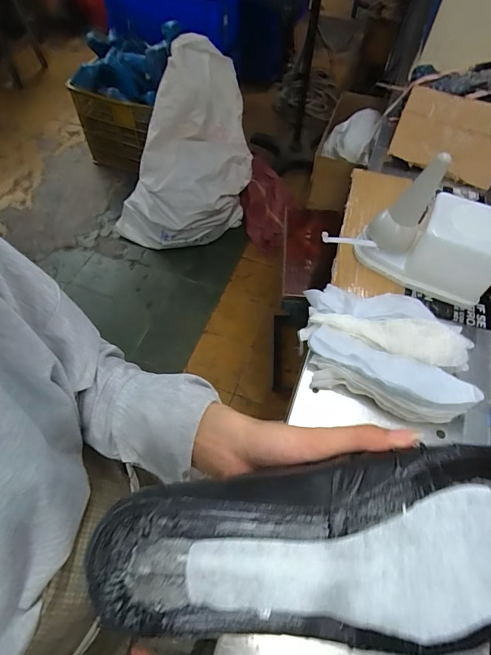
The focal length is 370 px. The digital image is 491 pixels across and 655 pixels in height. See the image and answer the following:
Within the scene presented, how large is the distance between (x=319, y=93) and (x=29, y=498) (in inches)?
104.33

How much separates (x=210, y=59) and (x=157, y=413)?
1353mm

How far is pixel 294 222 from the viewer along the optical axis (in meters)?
0.953

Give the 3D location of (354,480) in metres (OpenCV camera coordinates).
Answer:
(0.063, 0.088, 0.210)

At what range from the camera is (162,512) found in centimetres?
19.6

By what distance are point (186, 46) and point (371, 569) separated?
1.507 m

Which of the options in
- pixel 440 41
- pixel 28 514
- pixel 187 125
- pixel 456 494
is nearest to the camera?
pixel 456 494

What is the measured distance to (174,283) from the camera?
1.546 metres

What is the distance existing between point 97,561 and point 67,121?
2700mm

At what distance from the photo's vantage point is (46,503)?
0.268 metres

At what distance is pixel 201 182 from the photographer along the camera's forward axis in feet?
4.623

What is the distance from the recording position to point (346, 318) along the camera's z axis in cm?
50.0

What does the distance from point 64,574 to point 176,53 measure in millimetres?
1529

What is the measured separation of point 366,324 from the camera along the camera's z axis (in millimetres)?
487

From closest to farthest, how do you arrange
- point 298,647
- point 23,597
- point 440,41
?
1. point 23,597
2. point 298,647
3. point 440,41

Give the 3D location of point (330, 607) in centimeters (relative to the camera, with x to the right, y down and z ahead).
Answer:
(4.2, 13.9, 18.2)

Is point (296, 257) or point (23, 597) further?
point (296, 257)

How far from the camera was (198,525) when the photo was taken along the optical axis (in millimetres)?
195

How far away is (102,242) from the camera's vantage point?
169.6 cm

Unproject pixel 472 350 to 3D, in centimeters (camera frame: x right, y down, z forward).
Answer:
(32.6, 3.3, 52.5)

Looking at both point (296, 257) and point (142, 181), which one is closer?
point (296, 257)

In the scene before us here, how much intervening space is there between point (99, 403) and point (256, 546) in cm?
20.2

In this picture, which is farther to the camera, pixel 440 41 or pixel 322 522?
pixel 440 41
